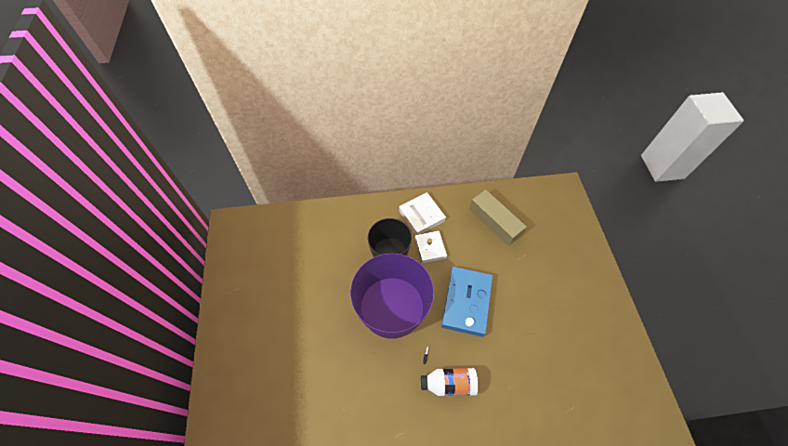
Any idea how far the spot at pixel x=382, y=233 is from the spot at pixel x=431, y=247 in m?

0.133

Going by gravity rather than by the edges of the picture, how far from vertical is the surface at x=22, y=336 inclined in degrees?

0

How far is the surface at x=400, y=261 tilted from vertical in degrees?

7

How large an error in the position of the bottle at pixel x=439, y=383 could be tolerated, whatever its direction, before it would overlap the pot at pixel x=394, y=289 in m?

0.093

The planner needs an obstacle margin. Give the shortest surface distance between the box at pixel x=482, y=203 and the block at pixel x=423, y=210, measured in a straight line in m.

0.081

